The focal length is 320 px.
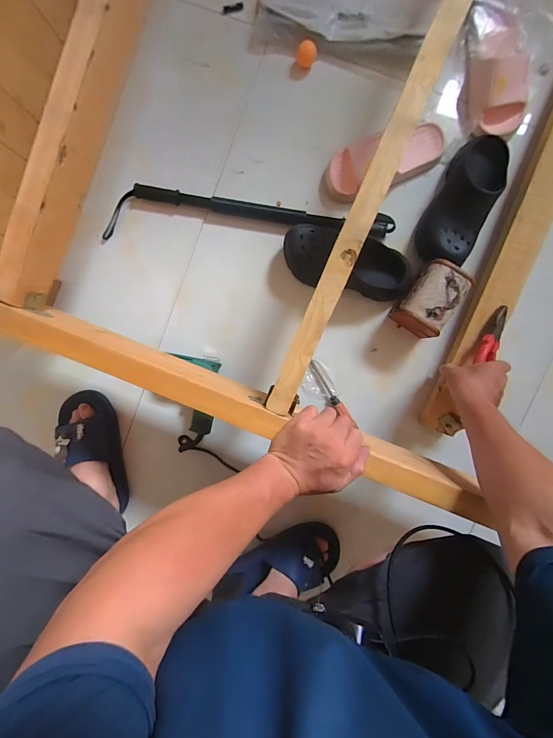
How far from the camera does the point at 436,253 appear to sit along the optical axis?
0.62 meters

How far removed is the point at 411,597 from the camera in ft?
1.27

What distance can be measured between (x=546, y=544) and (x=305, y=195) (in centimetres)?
67.9

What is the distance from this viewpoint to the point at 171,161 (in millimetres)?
678

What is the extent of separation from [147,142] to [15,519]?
71.5cm

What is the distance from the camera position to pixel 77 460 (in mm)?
658

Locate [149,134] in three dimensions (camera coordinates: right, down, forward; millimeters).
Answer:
(-264, -487, 667)

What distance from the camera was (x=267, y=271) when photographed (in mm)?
695

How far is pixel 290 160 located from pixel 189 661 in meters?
0.79

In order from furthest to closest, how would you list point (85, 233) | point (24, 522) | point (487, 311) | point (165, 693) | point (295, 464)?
point (85, 233), point (487, 311), point (295, 464), point (24, 522), point (165, 693)

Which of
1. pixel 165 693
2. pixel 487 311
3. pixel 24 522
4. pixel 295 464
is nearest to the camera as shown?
pixel 165 693

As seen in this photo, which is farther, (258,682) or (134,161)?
(134,161)

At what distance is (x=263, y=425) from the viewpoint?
1.496ft

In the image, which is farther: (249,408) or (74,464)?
(74,464)

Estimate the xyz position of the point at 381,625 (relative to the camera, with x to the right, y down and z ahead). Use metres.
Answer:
(0.128, 0.313, 0.391)

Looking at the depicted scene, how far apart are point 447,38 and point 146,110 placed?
560 mm

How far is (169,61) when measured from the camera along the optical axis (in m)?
0.66

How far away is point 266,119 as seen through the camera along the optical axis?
0.67 metres

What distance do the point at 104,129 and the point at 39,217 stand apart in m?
0.17

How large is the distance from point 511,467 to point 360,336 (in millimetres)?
365

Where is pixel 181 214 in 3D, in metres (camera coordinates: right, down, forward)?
(-0.208, -0.337, 0.701)

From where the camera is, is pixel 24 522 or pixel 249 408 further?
pixel 249 408

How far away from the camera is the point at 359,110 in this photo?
0.63 meters
